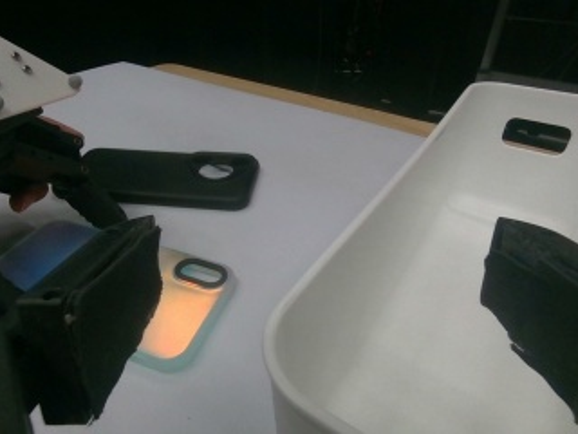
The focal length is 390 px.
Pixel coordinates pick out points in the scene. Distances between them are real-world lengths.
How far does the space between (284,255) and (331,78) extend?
61.82 inches

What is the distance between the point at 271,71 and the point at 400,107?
732mm

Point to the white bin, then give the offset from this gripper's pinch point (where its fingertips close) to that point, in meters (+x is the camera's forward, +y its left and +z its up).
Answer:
[405, 297], offset (0.121, -0.062, -0.041)

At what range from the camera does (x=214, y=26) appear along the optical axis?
149.8 centimetres

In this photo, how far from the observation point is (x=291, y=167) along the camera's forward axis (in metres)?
0.368

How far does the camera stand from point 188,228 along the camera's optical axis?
287 mm

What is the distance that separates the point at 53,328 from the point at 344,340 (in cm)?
13.5

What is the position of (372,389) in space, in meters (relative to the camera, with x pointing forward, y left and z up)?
(0.186, -0.040, -0.082)

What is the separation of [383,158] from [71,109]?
0.378 m

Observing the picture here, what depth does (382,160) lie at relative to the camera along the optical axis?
38.4 centimetres

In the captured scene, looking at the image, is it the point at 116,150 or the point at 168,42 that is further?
the point at 168,42

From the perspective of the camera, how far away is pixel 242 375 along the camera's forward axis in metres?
0.192

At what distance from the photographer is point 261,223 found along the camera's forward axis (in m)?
0.295

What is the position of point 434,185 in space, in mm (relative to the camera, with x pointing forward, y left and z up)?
(247, -91, 20)

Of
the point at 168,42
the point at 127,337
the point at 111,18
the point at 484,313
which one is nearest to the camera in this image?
the point at 127,337

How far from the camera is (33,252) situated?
0.257 metres

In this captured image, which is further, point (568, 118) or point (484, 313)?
point (568, 118)

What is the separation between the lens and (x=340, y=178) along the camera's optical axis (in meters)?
0.354
